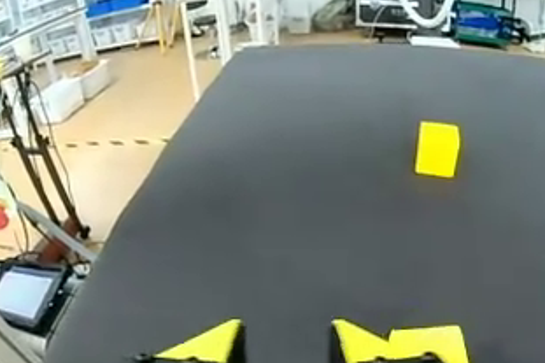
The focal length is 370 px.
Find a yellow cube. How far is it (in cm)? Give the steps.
Position in the image: (438, 141)
Opposite edges: (434, 176), (441, 123)
Size in the image = √((441 - 434)² + (176 - 123)²) = 53 px
Real size ≈ 4.0 cm
Distance from the camera = focal length · real size / size in the image = 370 · 4.0 / 53 = 27.9 cm
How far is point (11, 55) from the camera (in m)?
0.893
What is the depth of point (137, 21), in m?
3.756
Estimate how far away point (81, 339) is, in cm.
16.5
